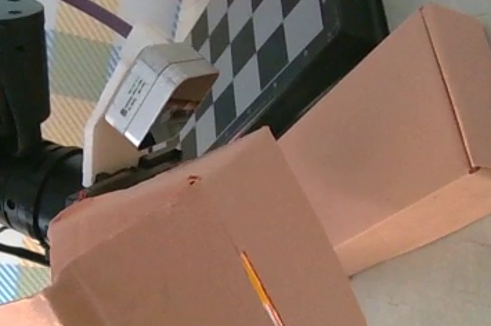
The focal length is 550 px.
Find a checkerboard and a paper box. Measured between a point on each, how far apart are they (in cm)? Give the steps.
Checkerboard: at (292, 17), depth: about 40.7 cm
Paper box: at (410, 152), depth: about 28.4 cm
Gap in the image plane: about 12.5 cm
Depth gap = 40.7 - 28.4 = 12.3 cm
Distance = sqrt(gap in the image plane^2 + depth gap^2) = sqrt(12.5^2 + 12.3^2) = 17.5 cm
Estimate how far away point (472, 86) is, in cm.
26.8
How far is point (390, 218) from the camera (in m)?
0.29
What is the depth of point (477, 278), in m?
0.29
